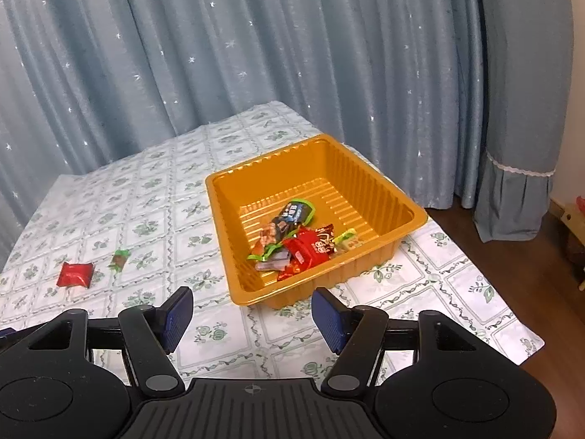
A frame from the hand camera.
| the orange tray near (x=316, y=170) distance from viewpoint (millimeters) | 506 |
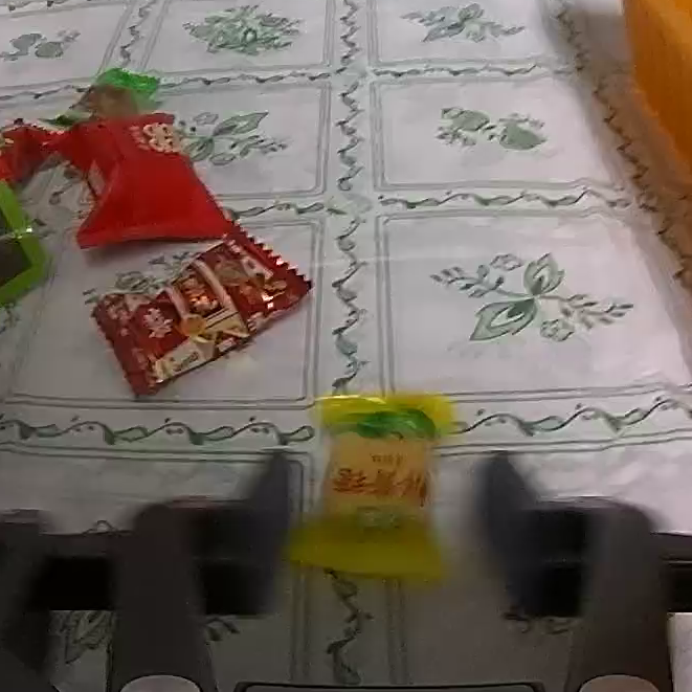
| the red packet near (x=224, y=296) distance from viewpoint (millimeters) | 204 |
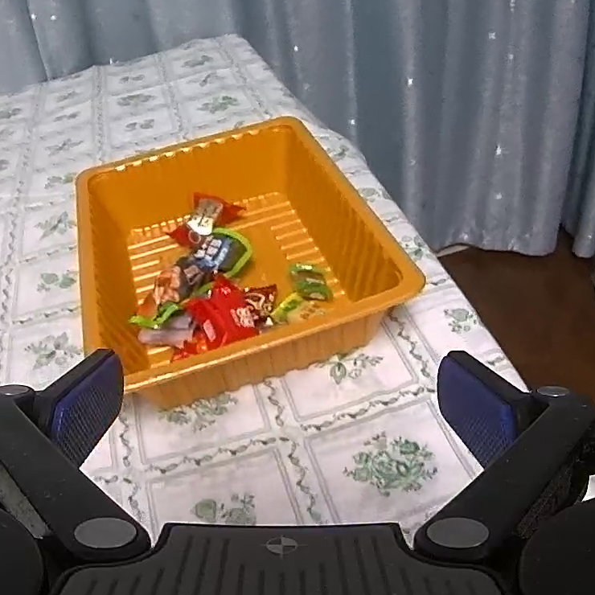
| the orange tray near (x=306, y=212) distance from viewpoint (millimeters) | 527 |
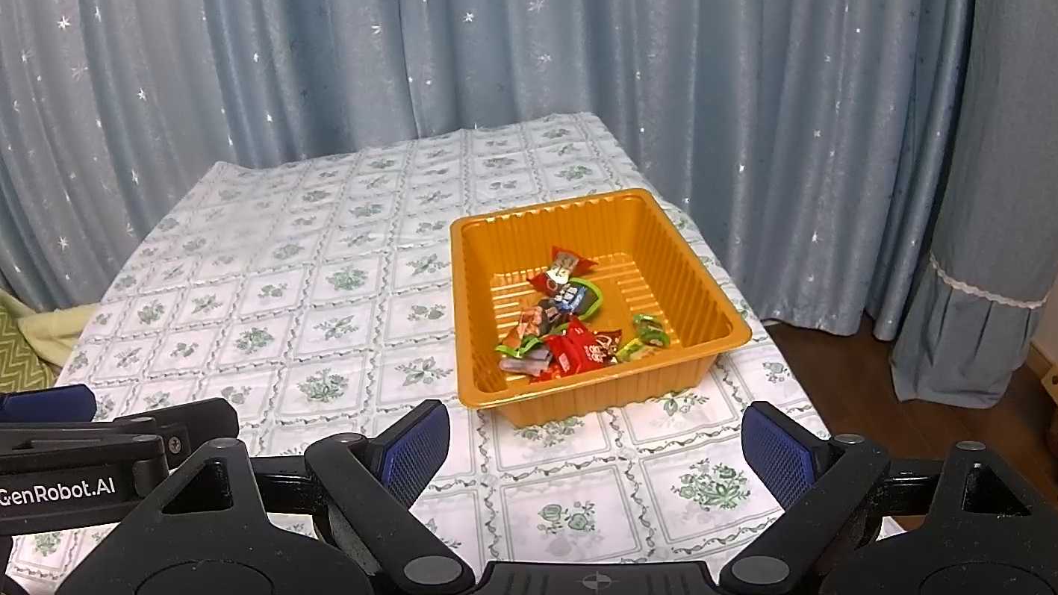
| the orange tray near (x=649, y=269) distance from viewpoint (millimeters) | 568 |
